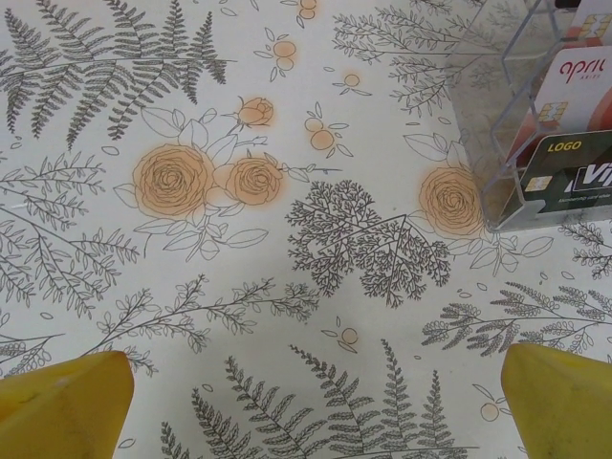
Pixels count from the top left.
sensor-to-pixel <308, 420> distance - 0.16 metres
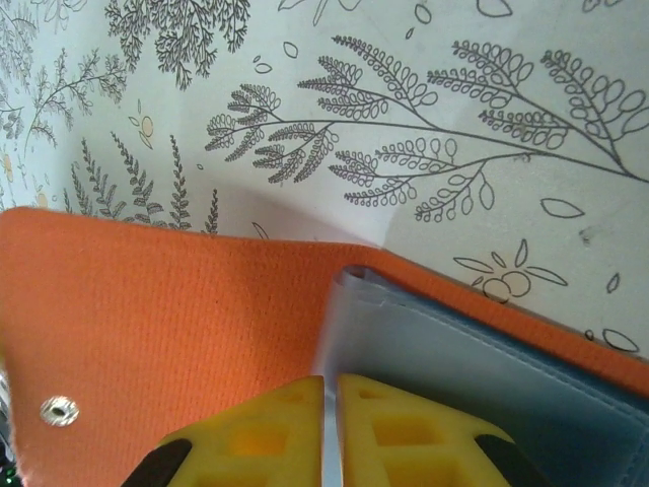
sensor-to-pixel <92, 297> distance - 0.09 metres
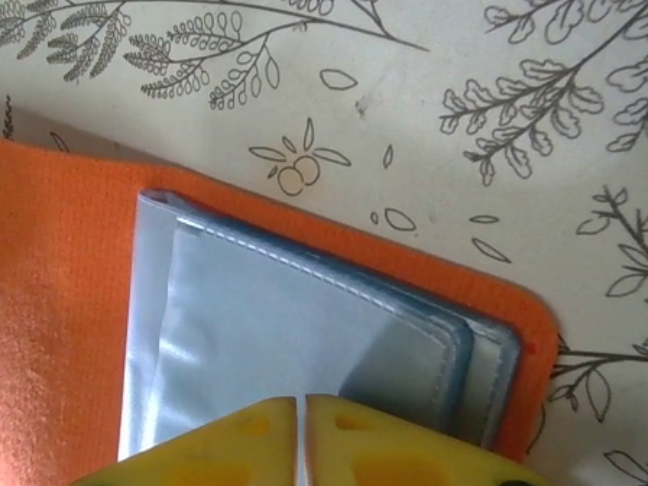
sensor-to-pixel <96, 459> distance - 0.14 metres
